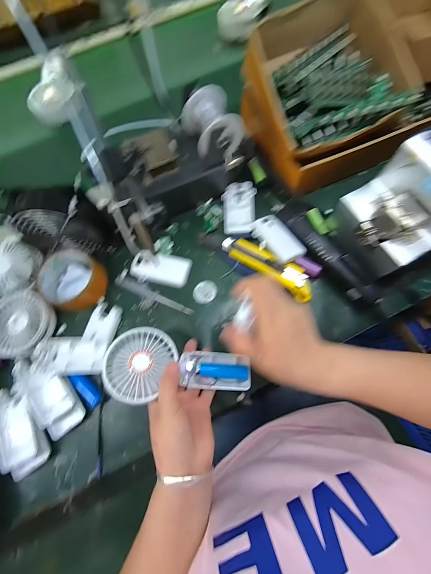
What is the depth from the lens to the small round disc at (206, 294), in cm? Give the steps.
Edge pixels: (192, 292), (217, 292)
Actual size parallel to the image plane ≈ 4.0 cm
Size in pixels = 217 - 192 = 25 px
Focal length ≈ 250 px
Depth = focal length * actual size / size in pixels = 250 * 4.0 / 25 = 40.0 cm
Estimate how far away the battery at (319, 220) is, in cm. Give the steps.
Edge pixels: (310, 209), (324, 234)
Actual size parallel to the image plane ≈ 4.8 cm
Size in pixels = sqrt((324 - 310)^2 + (234 - 209)^2) = 29 px
Depth = focal length * actual size / size in pixels = 250 * 4.8 / 29 = 41.4 cm
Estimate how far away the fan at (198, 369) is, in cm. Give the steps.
Edge pixels: (102, 383), (248, 364)
Actual size parallel to the image plane ≈ 18.8 cm
Size in pixels = sqrt((248 - 102)^2 + (383 - 364)^2) = 147 px
Depth = focal length * actual size / size in pixels = 250 * 18.8 / 147 = 32.0 cm
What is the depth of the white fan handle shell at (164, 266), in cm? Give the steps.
Edge pixels: (131, 263), (189, 275)
Actual size parallel to the image plane ≈ 9.7 cm
Size in pixels = sqrt((189 - 131)^2 + (275 - 263)^2) = 59 px
Depth = focal length * actual size / size in pixels = 250 * 9.7 / 59 = 41.1 cm
